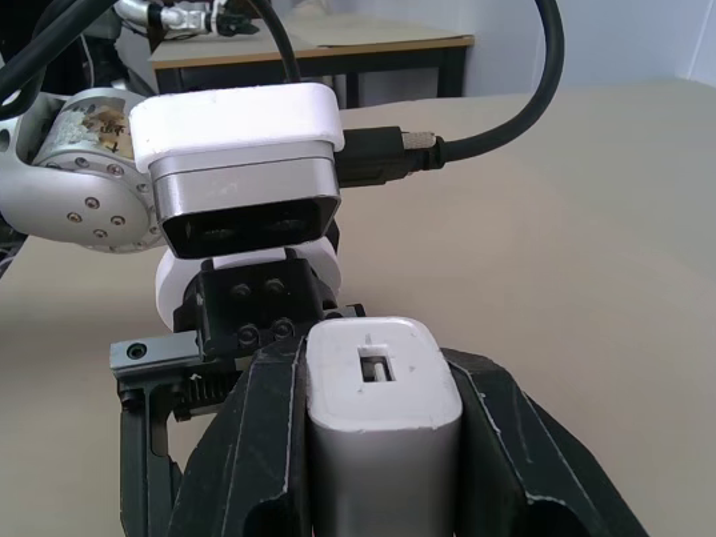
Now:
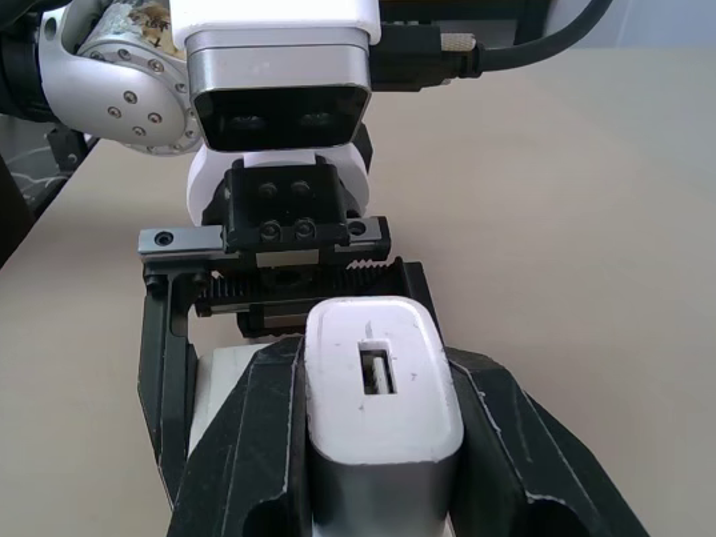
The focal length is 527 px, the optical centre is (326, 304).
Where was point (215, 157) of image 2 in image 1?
[183, 263]
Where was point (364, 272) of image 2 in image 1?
hidden
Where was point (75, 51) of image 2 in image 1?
[30, 160]
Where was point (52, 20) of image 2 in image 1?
[5, 132]
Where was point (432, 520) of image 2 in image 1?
on the gripper
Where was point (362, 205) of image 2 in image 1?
[335, 290]
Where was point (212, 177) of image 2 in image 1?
[184, 287]
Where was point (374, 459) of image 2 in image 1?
moved
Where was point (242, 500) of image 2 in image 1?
on the gripper
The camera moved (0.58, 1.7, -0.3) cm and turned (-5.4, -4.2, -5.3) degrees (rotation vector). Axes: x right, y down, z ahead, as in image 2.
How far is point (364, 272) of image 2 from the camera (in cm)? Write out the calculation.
In image 1: hidden, so can't triangulate
Depth ≈ 16.0 cm
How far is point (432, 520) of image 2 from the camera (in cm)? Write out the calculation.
In image 1: it moves with the camera, so can't triangulate
Depth ≈ 7.7 cm
